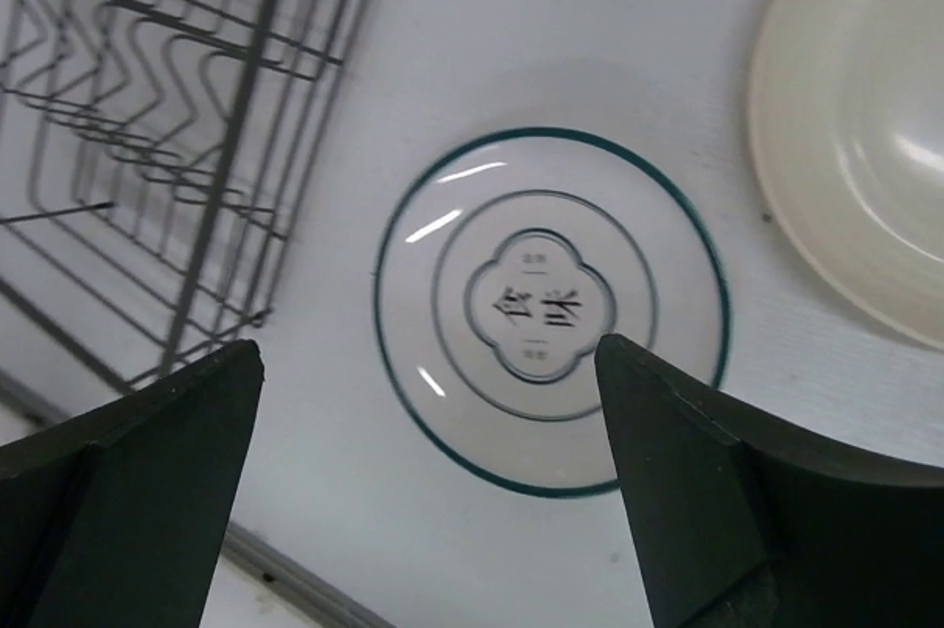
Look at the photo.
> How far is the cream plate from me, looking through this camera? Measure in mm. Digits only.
252
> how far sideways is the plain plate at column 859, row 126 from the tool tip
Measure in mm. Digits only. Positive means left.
-175
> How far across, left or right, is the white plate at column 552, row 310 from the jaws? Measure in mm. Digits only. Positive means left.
-58
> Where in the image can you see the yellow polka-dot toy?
Not visible.
